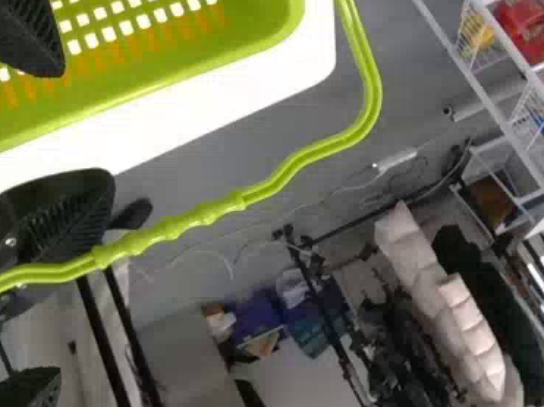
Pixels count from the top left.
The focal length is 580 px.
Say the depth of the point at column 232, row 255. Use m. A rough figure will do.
3.3 m
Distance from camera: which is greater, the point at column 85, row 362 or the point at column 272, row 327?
the point at column 272, row 327
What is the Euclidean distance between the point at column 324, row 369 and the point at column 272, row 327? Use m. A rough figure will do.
0.9 m
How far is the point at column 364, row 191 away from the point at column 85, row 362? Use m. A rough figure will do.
1.8 m
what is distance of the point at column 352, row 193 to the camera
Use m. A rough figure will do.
3.3 m
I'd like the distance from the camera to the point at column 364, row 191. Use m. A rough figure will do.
3.3 m
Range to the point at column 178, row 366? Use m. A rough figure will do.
3.7 m
